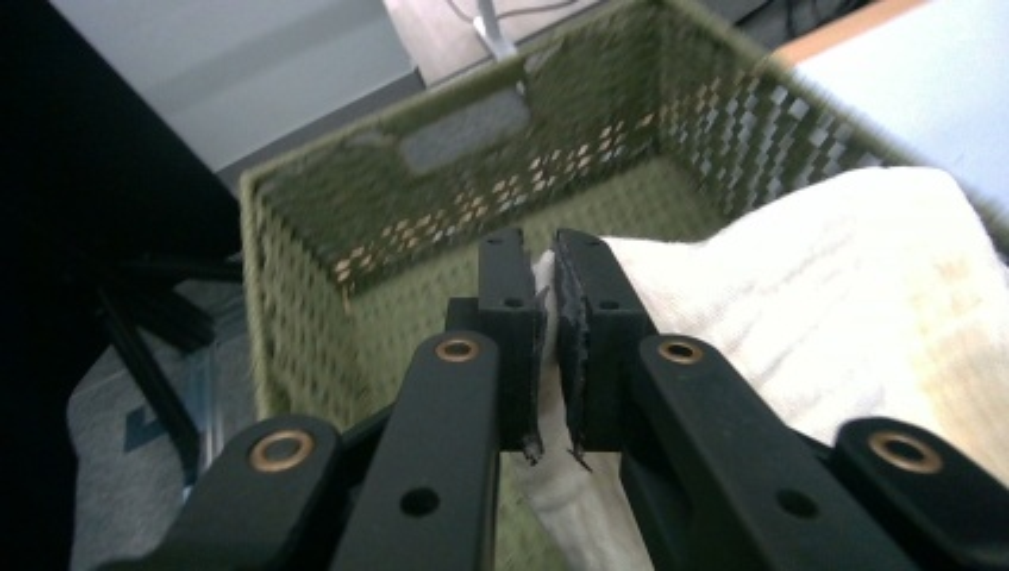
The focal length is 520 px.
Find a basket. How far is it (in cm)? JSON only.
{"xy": [643, 129], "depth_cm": 35.3}
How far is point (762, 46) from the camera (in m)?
1.332
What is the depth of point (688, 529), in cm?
6.5
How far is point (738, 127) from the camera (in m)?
0.264
